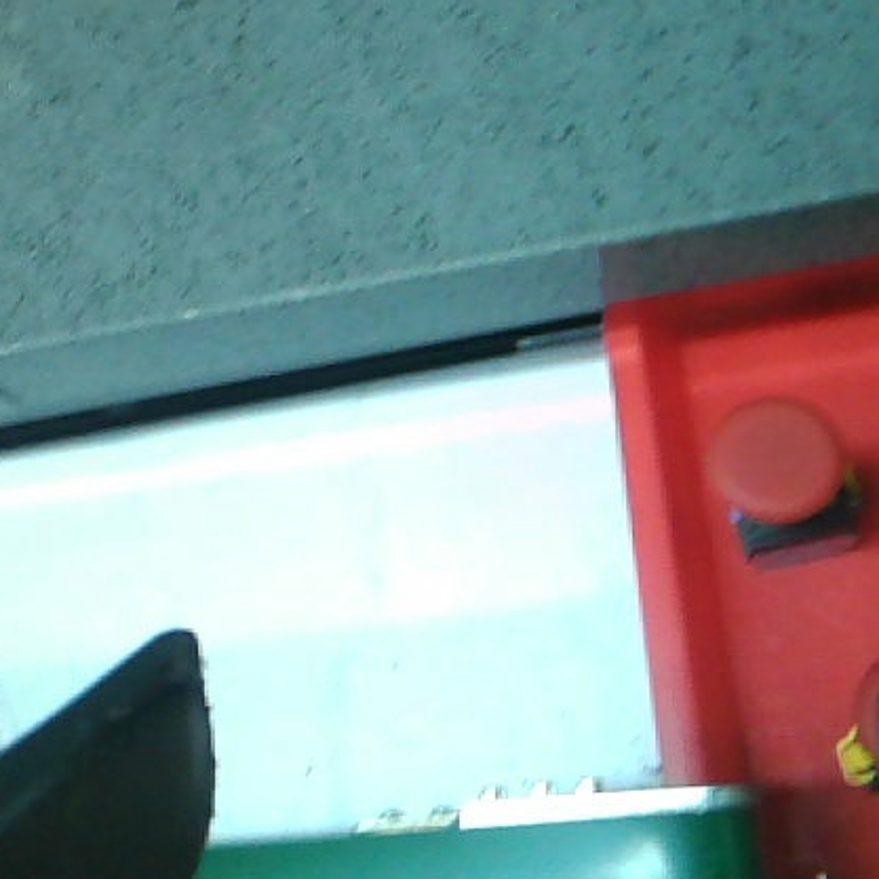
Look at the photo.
[request] How about the red button @ 774,458, does it exceed 8 cm across?
[reply] No.
[request] Tell me the distance between the camera and the red button @ 774,458. Give it in centimeters. Reply in plain English.
[reply] Estimated at 29.1 cm.
